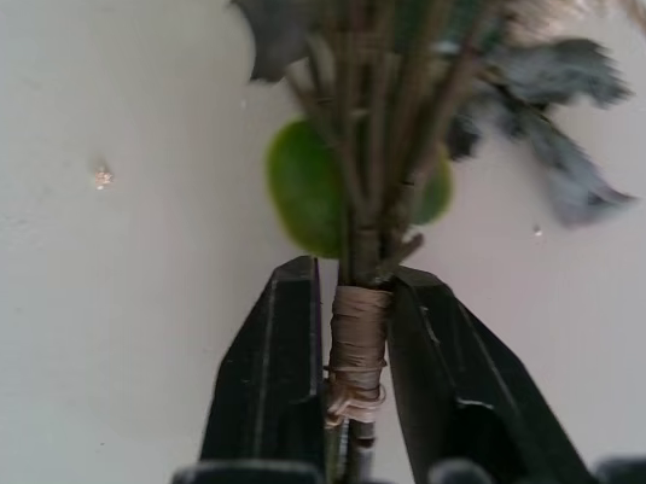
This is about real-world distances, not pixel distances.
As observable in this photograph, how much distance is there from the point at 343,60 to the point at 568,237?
0.084 meters

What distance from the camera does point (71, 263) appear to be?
120 mm

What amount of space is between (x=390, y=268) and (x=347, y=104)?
0.033 metres

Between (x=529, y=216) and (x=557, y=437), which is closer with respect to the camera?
(x=557, y=437)

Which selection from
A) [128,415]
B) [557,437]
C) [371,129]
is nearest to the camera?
[557,437]

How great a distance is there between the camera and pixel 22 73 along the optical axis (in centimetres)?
12.0

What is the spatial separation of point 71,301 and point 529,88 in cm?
12.4

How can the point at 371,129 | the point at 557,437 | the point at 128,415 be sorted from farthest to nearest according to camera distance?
1. the point at 128,415
2. the point at 371,129
3. the point at 557,437

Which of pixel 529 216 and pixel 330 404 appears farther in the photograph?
pixel 529 216

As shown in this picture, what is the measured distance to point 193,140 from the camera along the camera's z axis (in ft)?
0.402

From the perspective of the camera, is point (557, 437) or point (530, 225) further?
point (530, 225)

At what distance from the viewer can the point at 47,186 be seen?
12.0 cm

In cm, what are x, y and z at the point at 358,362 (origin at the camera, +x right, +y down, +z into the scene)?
(0.7, 2.4, 9.5)

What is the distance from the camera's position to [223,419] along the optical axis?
0.062 meters

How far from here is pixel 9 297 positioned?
117mm

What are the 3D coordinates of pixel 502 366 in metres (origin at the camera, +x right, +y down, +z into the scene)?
(0.026, 0.018, 0.070)

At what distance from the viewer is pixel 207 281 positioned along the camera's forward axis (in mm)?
120

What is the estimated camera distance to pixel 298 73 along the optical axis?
0.104m

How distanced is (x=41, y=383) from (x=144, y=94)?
77 mm

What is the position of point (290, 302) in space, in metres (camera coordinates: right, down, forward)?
(-0.005, 0.010, 0.081)

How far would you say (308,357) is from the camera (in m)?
0.068

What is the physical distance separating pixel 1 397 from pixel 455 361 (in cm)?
11.0

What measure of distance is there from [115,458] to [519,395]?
9.8cm
